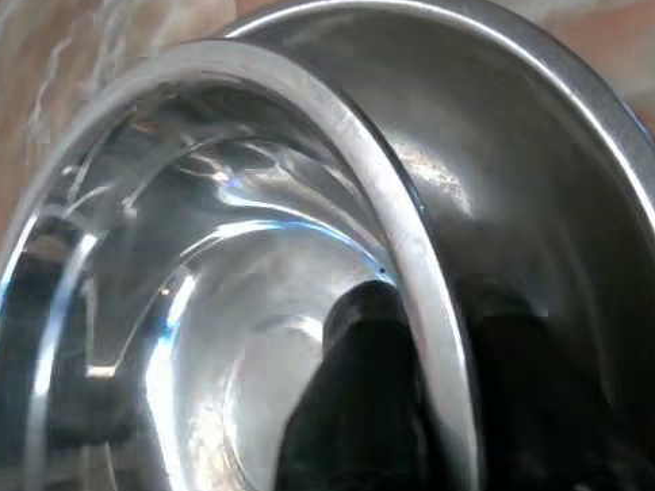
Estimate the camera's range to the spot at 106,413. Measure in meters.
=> 0.160
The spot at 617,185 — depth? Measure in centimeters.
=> 8.8
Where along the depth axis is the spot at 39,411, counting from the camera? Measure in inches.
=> 6.1
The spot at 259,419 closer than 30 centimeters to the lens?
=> yes
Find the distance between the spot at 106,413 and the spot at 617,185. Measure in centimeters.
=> 14.6
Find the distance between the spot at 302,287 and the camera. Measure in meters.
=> 0.137
